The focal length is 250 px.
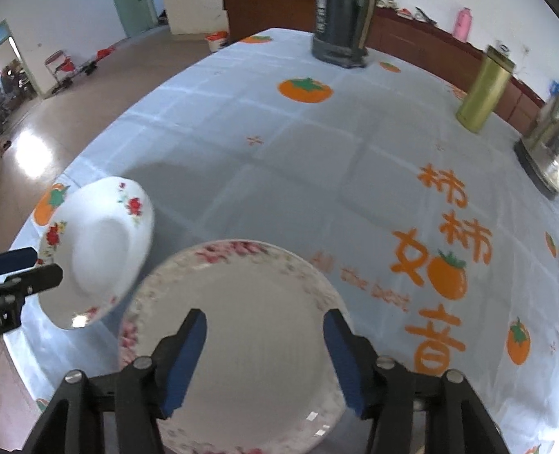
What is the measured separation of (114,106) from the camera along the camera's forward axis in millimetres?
1938

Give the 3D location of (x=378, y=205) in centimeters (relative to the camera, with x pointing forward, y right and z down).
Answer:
(25.7, 10.7, -2.5)

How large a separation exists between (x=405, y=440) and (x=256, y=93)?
434 mm

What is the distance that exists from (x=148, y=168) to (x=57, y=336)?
0.238 m

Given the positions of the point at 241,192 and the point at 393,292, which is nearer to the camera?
the point at 393,292

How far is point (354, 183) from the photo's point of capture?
271mm

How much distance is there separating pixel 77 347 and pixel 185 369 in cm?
21.1

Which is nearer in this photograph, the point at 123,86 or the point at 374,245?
the point at 374,245

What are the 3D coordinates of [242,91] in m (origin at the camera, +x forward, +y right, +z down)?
(0.375, -0.059, -0.231)

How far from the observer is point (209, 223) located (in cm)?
24.4

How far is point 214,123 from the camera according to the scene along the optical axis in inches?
12.90

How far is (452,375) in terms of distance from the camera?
0.061 meters

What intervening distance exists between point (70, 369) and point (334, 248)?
0.305m

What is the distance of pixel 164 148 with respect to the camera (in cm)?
30.6

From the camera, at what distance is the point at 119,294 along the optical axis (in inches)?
7.03

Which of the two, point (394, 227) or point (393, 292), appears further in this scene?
point (394, 227)

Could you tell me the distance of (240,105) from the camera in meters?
0.351

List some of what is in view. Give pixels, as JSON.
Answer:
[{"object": "steel kettle", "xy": [557, 143]}, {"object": "dark kettle", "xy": [343, 21]}, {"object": "gold canister", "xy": [484, 90]}]
